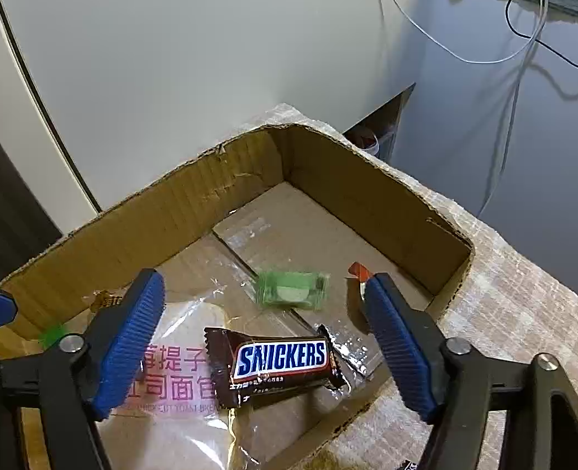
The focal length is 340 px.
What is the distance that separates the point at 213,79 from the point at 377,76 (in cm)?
31.8

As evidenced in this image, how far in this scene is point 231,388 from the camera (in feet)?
0.48

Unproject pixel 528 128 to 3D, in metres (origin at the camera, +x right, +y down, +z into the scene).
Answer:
(0.446, -0.174, 0.491)

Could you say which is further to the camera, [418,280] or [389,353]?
[418,280]

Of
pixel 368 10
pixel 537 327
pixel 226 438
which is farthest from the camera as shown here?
pixel 368 10

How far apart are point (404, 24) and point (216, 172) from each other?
17.39 inches

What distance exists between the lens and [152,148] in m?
0.28

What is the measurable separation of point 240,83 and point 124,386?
0.997 ft

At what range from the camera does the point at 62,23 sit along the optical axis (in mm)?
155

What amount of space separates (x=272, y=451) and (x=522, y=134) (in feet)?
2.08

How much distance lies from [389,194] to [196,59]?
19.6 cm

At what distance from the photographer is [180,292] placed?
8.85 inches

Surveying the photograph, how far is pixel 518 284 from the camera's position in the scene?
22.2 cm

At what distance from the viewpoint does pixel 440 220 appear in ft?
0.61

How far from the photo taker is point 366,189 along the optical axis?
223 millimetres

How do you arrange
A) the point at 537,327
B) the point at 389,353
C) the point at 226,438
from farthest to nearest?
the point at 537,327, the point at 226,438, the point at 389,353

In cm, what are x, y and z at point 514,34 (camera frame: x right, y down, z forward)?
(39.0, -31.3, 40.4)

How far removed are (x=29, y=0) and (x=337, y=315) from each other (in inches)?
11.26

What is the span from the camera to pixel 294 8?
29.4 centimetres

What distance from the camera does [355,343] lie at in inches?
7.95

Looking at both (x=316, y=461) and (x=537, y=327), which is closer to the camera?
(x=316, y=461)

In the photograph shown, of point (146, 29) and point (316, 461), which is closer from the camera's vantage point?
point (316, 461)

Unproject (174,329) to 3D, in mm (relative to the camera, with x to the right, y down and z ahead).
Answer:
(-57, 50, 163)
